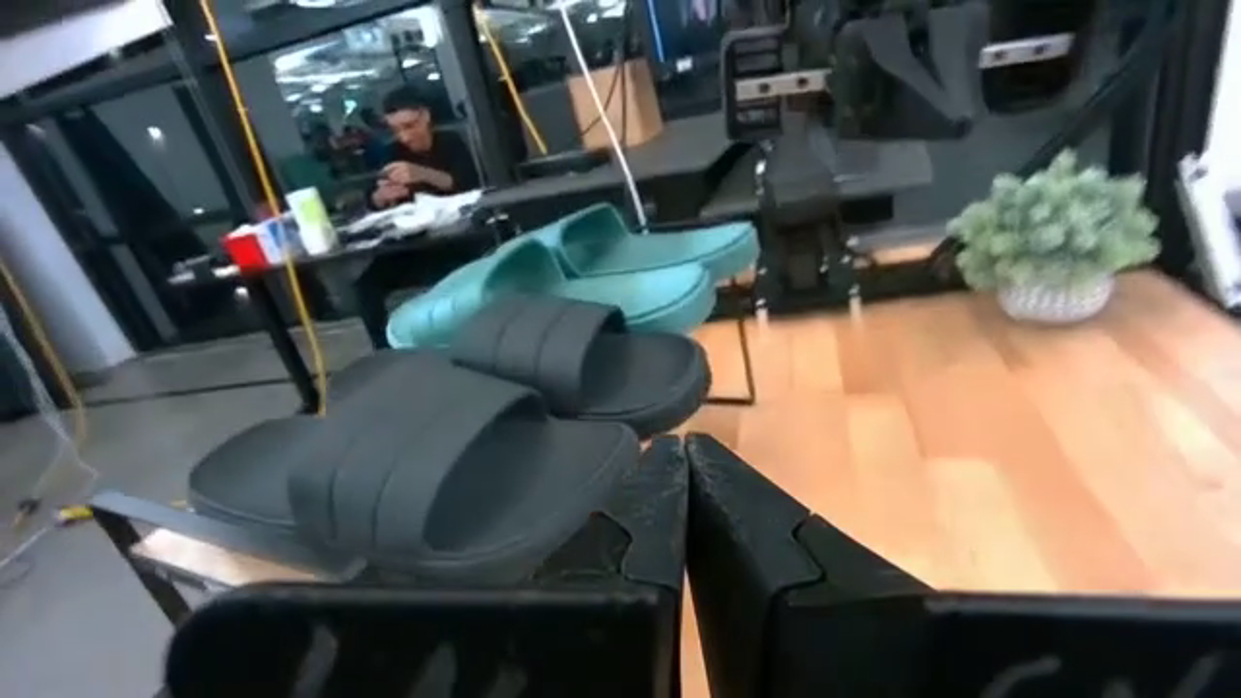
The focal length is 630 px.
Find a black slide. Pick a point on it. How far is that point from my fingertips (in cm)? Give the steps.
Where the fingertips would meet: at (684, 466), depth ≈ 11.0 cm
Black slide: at (549, 342), depth ≈ 30.1 cm
Ahead = object depth - fingertip depth = 30.1 - 11.0 = 19.1 cm
Right of the fingertips ≈ -4.7 cm
Down from the fingertips ≈ -2.6 cm
Distance = √(ahead² + right² + down²) = √(19.1² + (-4.7)² + (-2.6)²) = 19.8 cm
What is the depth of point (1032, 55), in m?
0.326
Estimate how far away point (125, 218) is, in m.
3.967
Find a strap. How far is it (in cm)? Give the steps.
Position in the image: (398, 435)
Edges: (320, 540), (473, 375)
Apparent size = √((473 - 320)² + (540 - 375)²) = 225 px
True size ≈ 8.8 cm
Depth = focal length · true size / apparent size = 630 · 8.8 / 225 = 24.6 cm
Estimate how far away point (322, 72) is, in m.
3.444
